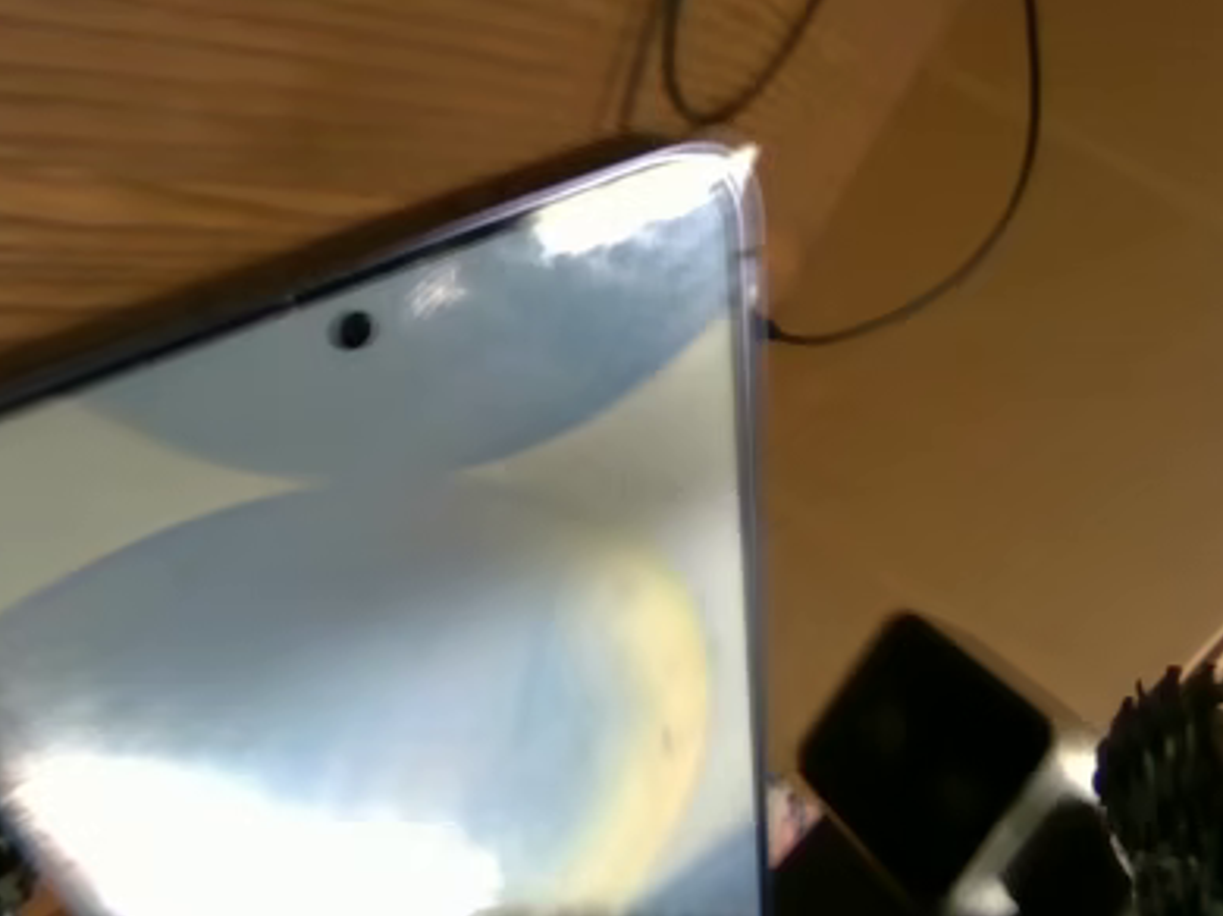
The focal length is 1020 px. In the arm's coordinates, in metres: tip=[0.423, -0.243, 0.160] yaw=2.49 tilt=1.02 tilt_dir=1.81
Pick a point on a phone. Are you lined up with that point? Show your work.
Phone: pixel (308, 566)
Spot straight below the gripper: (489, 696)
Gap right in the image ≈ -0.004 m
Gap up in the image ≈ 0.020 m
Image right, in the arm's axes = (cos(yaw), sin(yaw)) = (cos(2.49), sin(2.49)) = (-0.795, 0.606)
Image up, in the arm's axes = (-sin(yaw), cos(yaw)) = (-0.606, -0.795)
Move = gap right × image right + gap up × image up = -0.004 × (-0.795, 0.606) + 0.020 × (-0.606, -0.795) = (-0.009, -0.018) m
Goal = tip + move = (0.423, -0.243) + (-0.009, -0.018) = (0.414, -0.261) m
Distance to move = √((-0.009)² + (-0.018)²) = 0.02012 m
Lined up (within 0.02 m)? 0.02012 ≥ 0.02, so no
